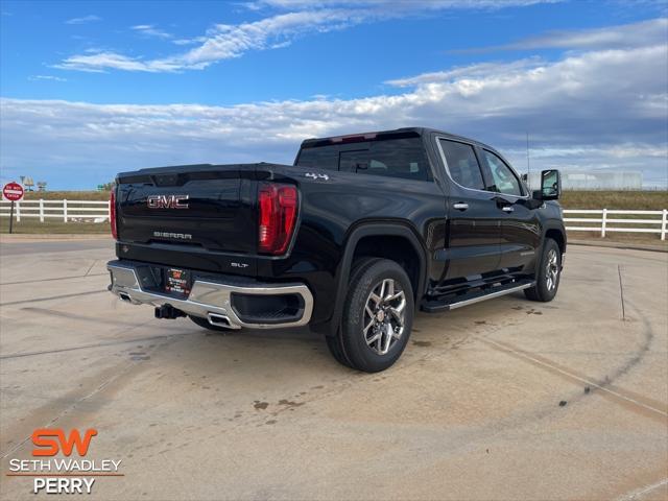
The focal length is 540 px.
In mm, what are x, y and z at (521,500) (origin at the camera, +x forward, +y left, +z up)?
(2559, -885, -1181)

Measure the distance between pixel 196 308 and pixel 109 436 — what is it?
0.92 metres

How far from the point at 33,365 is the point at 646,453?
4480 mm

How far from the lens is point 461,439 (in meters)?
3.17

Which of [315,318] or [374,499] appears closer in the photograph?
[374,499]

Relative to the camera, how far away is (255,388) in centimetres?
395

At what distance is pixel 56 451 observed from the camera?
306 cm

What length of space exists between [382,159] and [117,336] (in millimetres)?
3150

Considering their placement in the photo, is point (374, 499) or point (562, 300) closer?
point (374, 499)

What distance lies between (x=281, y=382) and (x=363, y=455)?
1.24 m

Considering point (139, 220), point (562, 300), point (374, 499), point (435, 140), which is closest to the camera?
point (374, 499)

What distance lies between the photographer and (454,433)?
3250 millimetres

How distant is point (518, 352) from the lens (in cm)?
486

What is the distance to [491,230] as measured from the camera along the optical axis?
5.57 m

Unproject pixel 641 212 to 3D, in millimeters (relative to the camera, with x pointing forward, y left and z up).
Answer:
(19062, -10823, 1341)

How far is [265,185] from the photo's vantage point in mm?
3379

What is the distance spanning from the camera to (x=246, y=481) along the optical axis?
8.91 ft

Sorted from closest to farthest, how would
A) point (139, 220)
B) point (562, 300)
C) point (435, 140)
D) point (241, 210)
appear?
point (241, 210)
point (139, 220)
point (435, 140)
point (562, 300)

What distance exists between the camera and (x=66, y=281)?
8.84 m

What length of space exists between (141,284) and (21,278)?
247 inches

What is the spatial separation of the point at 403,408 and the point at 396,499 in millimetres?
1045

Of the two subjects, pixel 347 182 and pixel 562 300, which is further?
pixel 562 300

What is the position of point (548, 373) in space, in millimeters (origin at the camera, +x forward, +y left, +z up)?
(4309, -1707, -976)
